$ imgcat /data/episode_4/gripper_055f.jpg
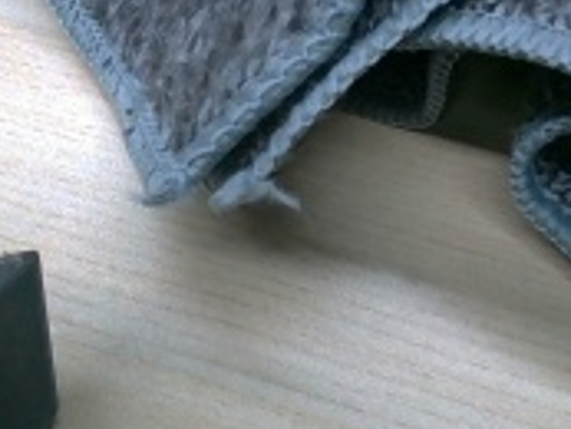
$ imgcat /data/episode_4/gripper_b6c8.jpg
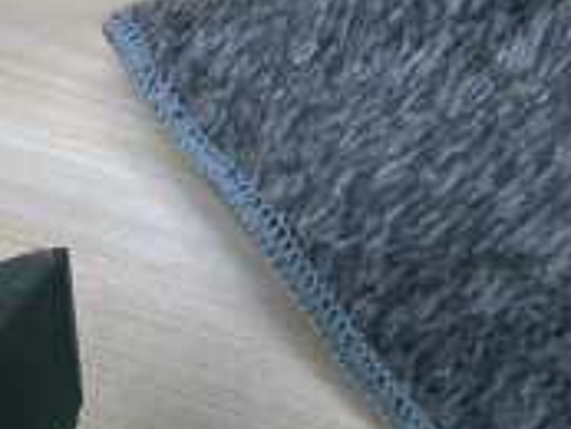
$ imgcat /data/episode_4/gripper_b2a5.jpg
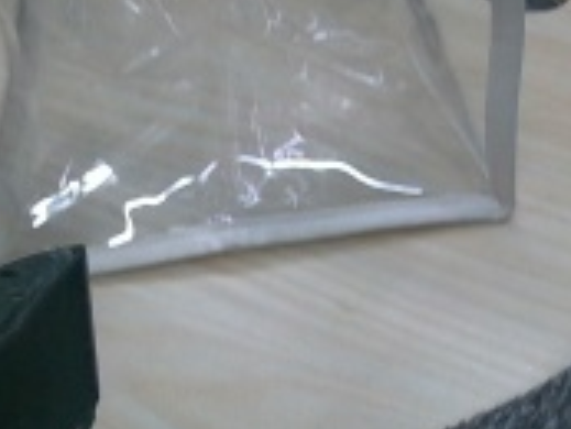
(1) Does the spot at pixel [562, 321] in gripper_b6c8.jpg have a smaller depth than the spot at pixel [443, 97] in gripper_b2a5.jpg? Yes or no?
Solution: yes
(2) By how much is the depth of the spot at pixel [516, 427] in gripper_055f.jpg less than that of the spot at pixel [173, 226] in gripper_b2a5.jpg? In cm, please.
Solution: 17.8
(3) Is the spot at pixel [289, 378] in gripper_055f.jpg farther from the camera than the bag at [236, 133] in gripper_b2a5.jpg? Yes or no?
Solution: no
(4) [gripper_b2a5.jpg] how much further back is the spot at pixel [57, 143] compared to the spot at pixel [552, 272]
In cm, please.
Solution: 4.7
